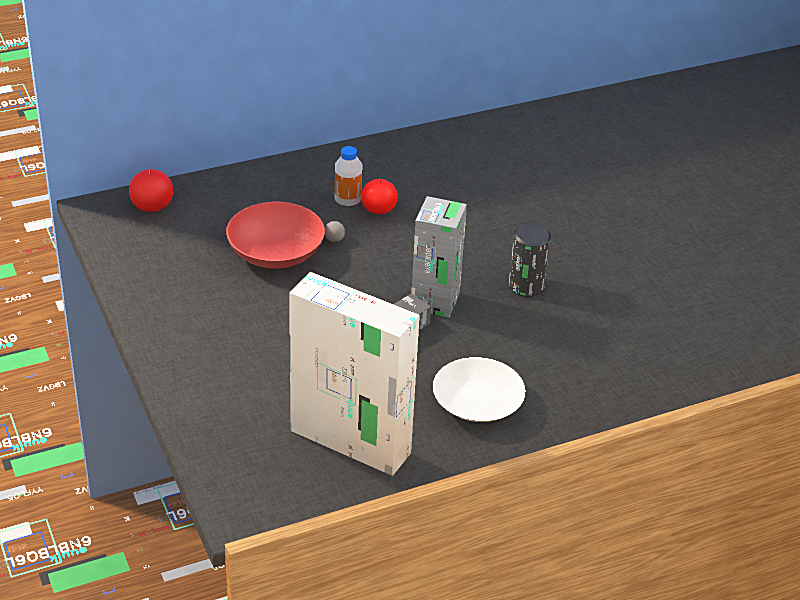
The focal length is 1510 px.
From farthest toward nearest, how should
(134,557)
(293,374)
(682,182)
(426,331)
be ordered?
(134,557) → (682,182) → (426,331) → (293,374)

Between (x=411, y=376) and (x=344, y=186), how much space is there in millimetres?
705

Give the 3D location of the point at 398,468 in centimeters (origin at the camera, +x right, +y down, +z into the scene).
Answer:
(-0.2, 26.8, 240.4)

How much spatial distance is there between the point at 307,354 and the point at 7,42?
3043mm

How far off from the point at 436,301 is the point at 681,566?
624 mm

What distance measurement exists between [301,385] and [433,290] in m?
0.387

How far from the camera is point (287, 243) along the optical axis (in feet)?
9.307

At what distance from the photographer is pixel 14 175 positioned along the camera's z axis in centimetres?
441.2

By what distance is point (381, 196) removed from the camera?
288.1 centimetres

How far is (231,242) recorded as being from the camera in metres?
2.756

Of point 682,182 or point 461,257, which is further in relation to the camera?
point 682,182

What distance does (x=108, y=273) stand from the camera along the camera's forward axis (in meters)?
2.754

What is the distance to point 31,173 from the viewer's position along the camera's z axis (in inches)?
174.15

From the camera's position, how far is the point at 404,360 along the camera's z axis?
2.256 metres

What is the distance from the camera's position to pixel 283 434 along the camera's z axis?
2.454 metres

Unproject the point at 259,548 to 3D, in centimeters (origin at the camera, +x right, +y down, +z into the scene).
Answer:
(-19.5, 34.5, 209.7)

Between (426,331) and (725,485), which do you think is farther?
(426,331)
